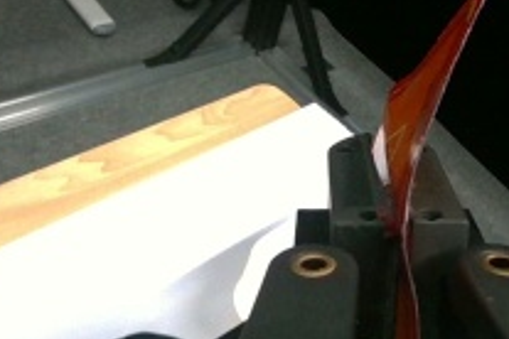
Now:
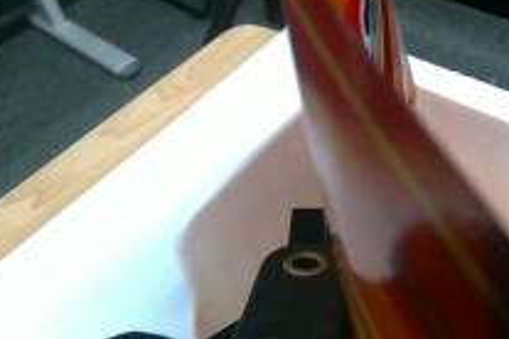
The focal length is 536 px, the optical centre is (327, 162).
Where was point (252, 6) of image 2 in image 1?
[234, 16]
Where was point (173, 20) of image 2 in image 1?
out of view
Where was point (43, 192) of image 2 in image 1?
[109, 161]
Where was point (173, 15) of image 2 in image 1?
out of view
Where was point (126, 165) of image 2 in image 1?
[181, 167]
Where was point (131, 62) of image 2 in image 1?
[108, 23]
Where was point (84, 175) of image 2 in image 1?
[141, 159]
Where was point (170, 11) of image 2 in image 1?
out of view
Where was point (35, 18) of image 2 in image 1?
out of view
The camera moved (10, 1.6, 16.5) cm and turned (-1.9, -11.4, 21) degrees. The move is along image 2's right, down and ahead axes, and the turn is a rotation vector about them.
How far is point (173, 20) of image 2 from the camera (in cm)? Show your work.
Match in image 1: out of view, so can't triangulate
Estimated depth ≈ 160.5 cm
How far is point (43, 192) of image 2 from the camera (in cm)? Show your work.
Match in image 1: (109, 161)
Lens distortion: small
Without the rotation = (109, 161) rotated by (1.9, 11.4, -21) degrees = (233, 199)
Parallax in x = 233 - 43 = 190 px
Pixels from centre = 233 - 327 = -94 px
Depth = (focal length × move right - pixels from centre × move ahead) / parallax = (536 × 10 - (-94) × 16.5) / 190 = (5360 - (-1551)) / 190 = 6911 / 190 = 36.4 cm
